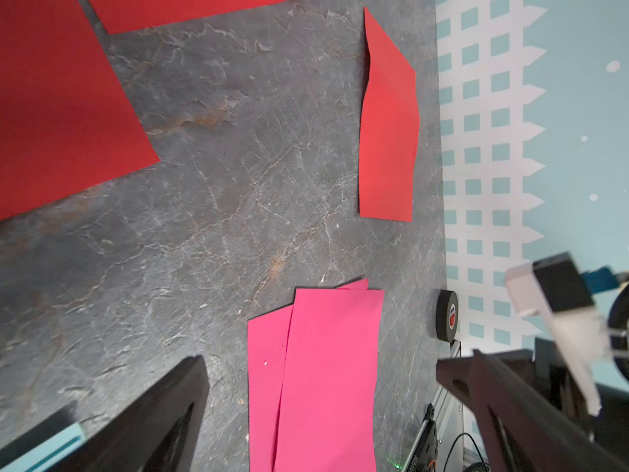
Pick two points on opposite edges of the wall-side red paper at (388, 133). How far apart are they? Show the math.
Real span: about 20.7 cm
Endpoints: (386, 219), (392, 42)
Span in the image = sqrt((392 - 386)^2 + (219 - 42)^2) = 177 px
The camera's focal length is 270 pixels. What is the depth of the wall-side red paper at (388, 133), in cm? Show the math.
Distance = focal length * real span / span in the image = 270 * 20.7 / 177 = 31.6 cm
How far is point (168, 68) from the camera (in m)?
0.139
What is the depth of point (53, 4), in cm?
10.6
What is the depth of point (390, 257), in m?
0.347
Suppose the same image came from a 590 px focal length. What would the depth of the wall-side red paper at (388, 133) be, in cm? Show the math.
Distance = focal length * real span / span in the image = 590 * 20.7 / 177 = 69.0 cm
